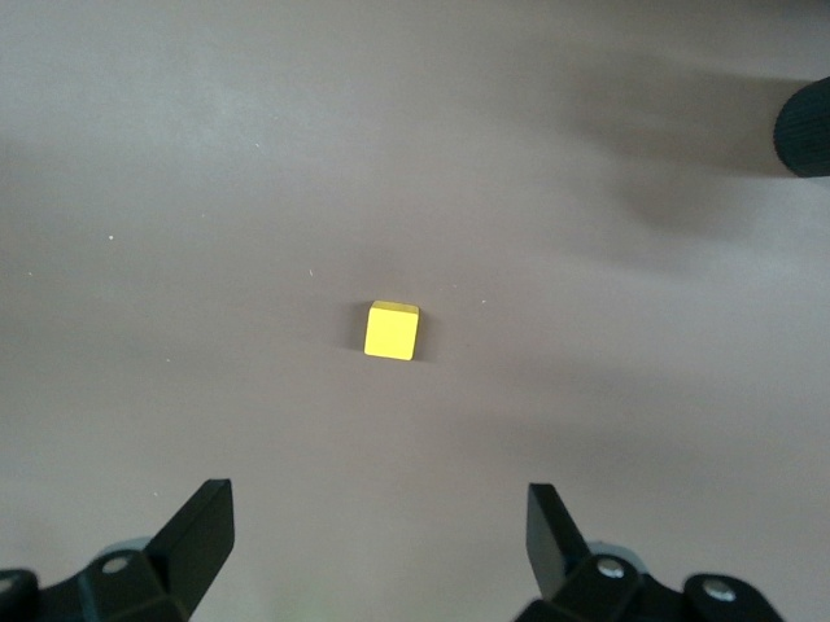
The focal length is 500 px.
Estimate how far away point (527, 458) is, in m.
0.588
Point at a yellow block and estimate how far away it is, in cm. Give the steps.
Location: (393, 320)
Endpoints: (388, 356), (395, 303)
Size in the image = sqrt((395 - 388)^2 + (356 - 303)^2) = 53 px
True size ≈ 5.5 cm
Distance = focal length * true size / size in the image = 500 * 5.5 / 53 = 51.9 cm
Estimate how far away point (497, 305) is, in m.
0.555
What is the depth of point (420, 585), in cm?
62.2
